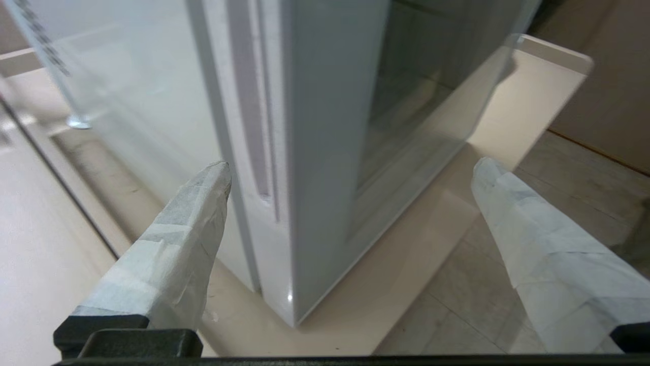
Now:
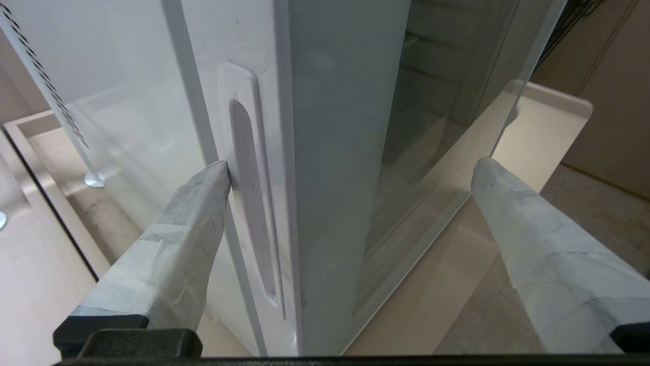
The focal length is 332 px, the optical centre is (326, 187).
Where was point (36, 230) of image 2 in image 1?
[19, 169]
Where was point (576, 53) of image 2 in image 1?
[577, 15]
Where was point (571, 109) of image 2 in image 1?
[569, 65]
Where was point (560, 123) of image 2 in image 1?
[556, 80]
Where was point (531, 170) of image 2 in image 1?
[525, 123]
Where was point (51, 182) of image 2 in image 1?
[31, 120]
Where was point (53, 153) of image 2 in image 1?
[33, 94]
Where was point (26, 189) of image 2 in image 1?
[6, 127]
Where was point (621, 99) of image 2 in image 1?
[619, 66]
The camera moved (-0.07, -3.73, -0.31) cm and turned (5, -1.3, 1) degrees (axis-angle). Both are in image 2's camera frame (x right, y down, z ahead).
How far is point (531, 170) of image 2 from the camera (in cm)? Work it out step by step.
In image 1: (525, 123)
Lens distortion: small
Corrected for the turn = (525, 123) rotated by (-5, 1.3, -1) degrees = (532, 148)
Disparity in y = 148 - 170 = -22 px
Pixels from centre = 148 - 187 = -39 px
Depth = (focal length * move down - pixels from centre * move ahead) / disparity = (332 * (-3.73) - (-39) * (-0.31)) / (-22) = (-1238.36 - 12.09) / (-22) = -1250.45 / (-22) = 56.8 cm
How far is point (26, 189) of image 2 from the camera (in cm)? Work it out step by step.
In image 1: (6, 127)
Lens distortion: small
Corrected for the turn = (6, 127) rotated by (-5, 1.3, -1) degrees = (23, 163)
Disparity in y = 163 - 189 = -26 px
Pixels from centre = 163 - 187 = -24 px
Depth = (focal length * move down - pixels from centre * move ahead) / disparity = (332 * (-3.73) - (-24) * (-0.31)) / (-26) = (-1238.36 - 7.44) / (-26) = -1245.8 / (-26) = 47.9 cm
